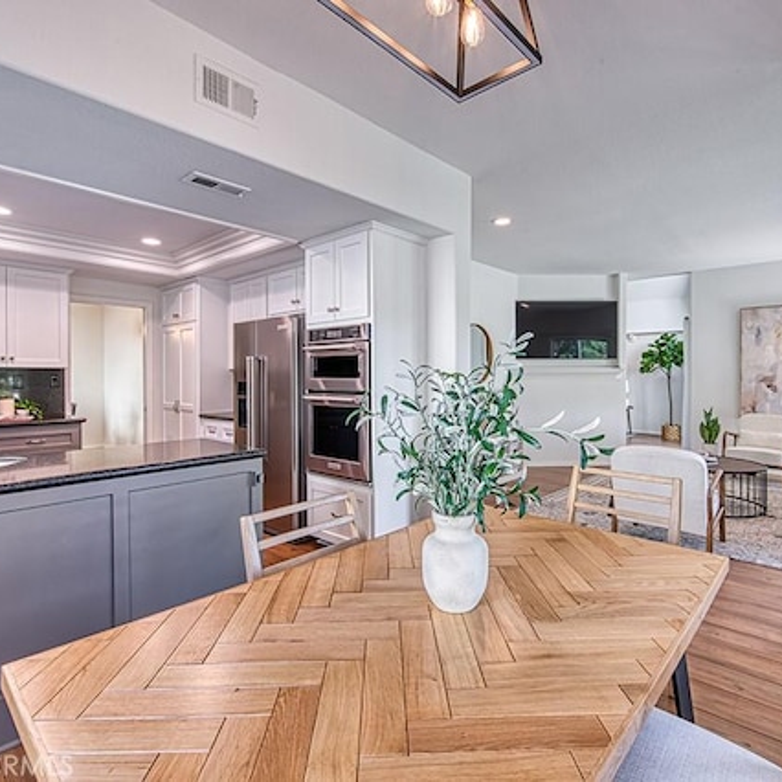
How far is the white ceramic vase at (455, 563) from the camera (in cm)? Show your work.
Opposite edges: (455, 517), (455, 614)
Real size ≈ 22.4 cm
Size in the image = 614 − 517 = 97 px
Focal length ≈ 520 px
Distance from the camera = focal length × real size / size in the image = 520 × 22.4 / 97 = 120.1 cm
